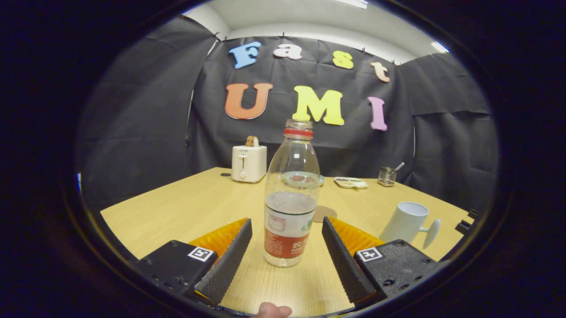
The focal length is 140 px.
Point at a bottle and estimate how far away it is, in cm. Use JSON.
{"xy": [293, 172], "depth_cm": 14.3}
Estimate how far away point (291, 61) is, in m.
0.831
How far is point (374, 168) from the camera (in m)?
0.912
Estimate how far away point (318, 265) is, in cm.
17.8
